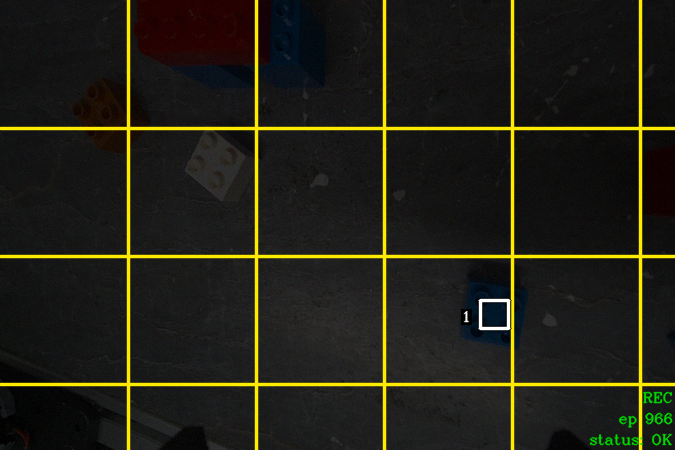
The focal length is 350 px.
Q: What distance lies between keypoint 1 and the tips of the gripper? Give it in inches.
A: 4.5
